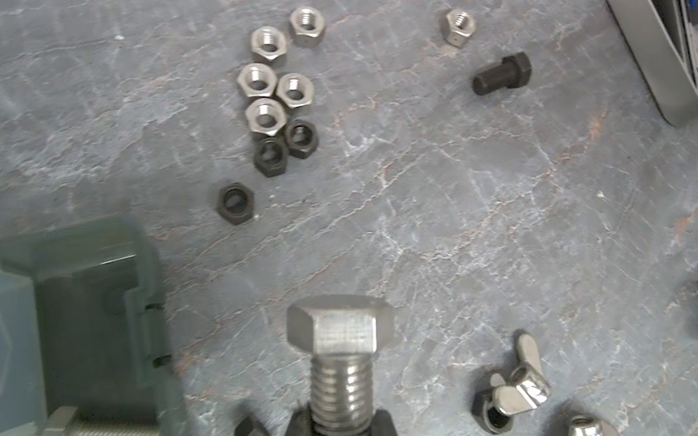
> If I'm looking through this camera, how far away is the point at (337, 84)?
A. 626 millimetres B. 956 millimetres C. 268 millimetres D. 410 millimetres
C
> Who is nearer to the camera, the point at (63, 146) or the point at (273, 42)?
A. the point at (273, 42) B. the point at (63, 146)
B
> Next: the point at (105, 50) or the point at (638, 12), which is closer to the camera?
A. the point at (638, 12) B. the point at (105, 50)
B
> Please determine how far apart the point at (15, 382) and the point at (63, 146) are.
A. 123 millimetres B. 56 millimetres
A
